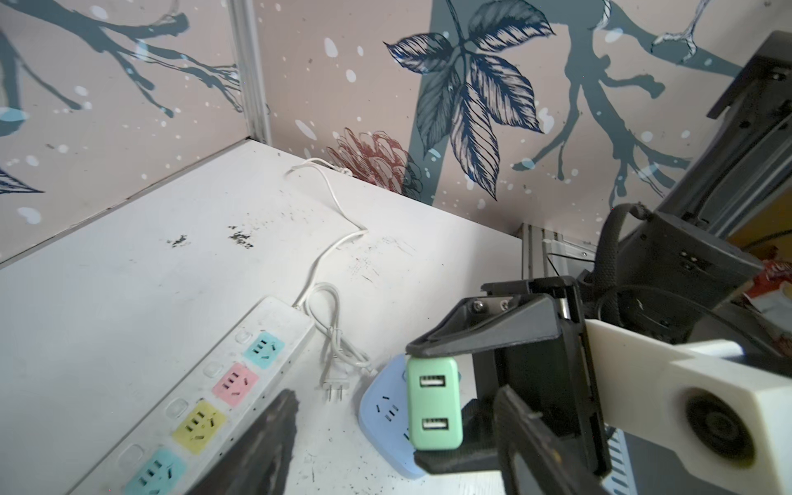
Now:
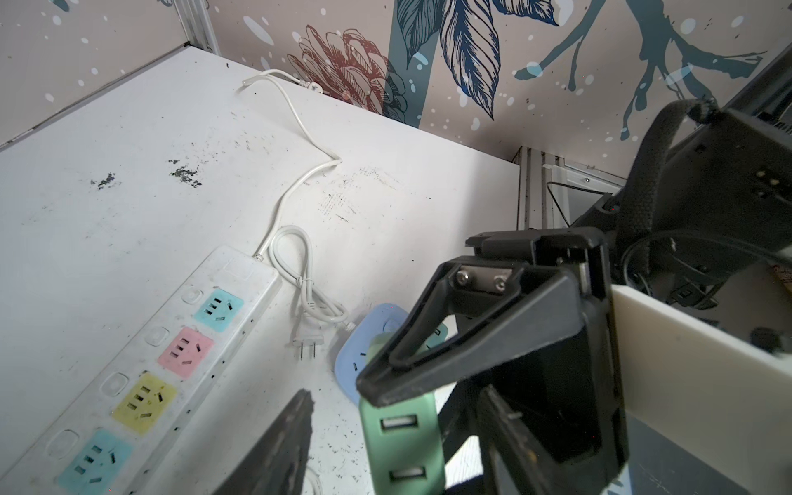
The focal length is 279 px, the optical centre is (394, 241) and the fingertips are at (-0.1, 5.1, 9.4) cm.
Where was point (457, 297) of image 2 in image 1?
[474, 320]
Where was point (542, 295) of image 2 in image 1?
[531, 306]
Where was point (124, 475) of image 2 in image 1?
[177, 489]
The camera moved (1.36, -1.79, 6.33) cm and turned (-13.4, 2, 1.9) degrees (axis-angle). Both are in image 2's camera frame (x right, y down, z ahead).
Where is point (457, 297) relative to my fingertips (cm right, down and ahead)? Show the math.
In image 1: (474, 320)
Lens distortion: small, but non-square pixels can throw off triangulation
Estimated depth ≈ 13.1 cm
Right of the camera = (x - centre x) × depth / focal length = (457 - 394) × 13.1 / 279 = 3.0 cm
Down from the camera = (y - centre y) × depth / focal length = (297 - 241) × 13.1 / 279 = 2.6 cm
Offset = (right, down, depth) - fingertips = (3.0, 2.6, 13.1) - (-0.1, 5.1, 9.4) = (3.1, -2.5, 3.7) cm
Between the fingers? no
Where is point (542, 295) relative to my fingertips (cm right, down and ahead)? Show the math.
In image 1: (531, 306)
Lens distortion: small, but non-square pixels can throw off triangulation
Estimated depth ≈ 9.4 cm
Right of the camera = (x - centre x) × depth / focal length = (542 - 394) × 9.4 / 279 = 5.0 cm
Down from the camera = (y - centre y) × depth / focal length = (295 - 241) × 9.4 / 279 = 1.8 cm
Offset = (right, down, depth) - fingertips = (5.0, 1.8, 9.4) - (-0.1, 5.1, 9.4) = (5.1, -3.3, 0.0) cm
Between the fingers? no
